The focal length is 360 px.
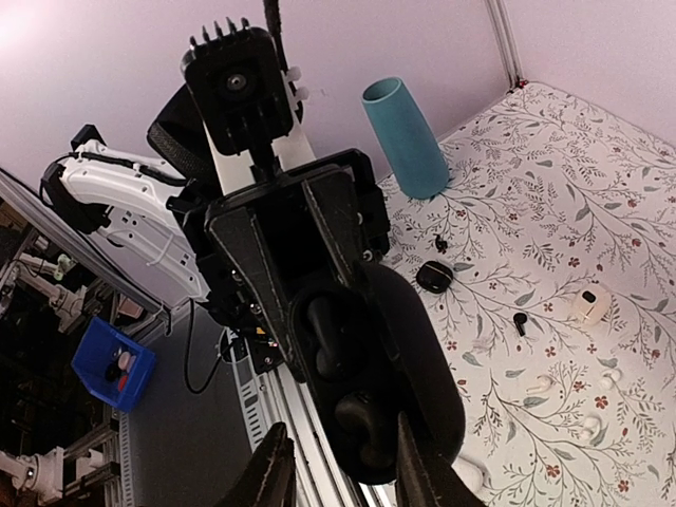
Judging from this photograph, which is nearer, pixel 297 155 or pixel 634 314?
pixel 297 155

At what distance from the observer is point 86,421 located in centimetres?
212.5

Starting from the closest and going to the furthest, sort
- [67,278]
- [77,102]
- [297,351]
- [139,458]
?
1. [297,351]
2. [77,102]
3. [139,458]
4. [67,278]

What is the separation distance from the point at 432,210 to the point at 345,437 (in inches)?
21.92

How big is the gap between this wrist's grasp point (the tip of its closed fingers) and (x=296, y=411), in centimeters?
45.3

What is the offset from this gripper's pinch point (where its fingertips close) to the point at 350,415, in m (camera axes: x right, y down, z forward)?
(0.002, -0.007, 0.000)

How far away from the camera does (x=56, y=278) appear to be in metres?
1.005

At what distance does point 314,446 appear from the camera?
454mm

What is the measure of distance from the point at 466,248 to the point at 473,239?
0.81 inches

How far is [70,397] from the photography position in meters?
2.418

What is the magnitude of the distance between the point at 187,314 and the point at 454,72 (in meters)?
0.813

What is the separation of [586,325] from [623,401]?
0.110 m

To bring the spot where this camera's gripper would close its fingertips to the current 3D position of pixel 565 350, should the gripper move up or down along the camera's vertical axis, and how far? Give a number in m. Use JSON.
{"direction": "down", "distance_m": 0.069}

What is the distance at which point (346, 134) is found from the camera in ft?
2.320

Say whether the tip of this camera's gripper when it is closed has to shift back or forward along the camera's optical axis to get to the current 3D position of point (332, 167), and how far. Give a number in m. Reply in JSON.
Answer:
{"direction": "forward", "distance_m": 0.073}

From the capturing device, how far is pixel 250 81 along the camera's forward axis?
0.124 metres

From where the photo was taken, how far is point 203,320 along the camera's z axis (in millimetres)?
730

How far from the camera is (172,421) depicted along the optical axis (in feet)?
1.962

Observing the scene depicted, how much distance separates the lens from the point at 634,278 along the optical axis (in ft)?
1.208

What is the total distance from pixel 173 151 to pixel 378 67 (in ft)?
1.824

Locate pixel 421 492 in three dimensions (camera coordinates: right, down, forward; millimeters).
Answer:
(18, 52, 65)

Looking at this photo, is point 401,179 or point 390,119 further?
point 401,179

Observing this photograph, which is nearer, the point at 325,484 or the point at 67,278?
the point at 325,484

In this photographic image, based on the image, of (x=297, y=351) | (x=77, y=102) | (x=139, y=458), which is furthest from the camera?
(x=139, y=458)

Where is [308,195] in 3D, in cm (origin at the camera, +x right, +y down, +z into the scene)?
(-1.3, -2.4, 15.4)

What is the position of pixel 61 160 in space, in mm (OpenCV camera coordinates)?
(-320, -106, 321)

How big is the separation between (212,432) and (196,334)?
0.765 feet
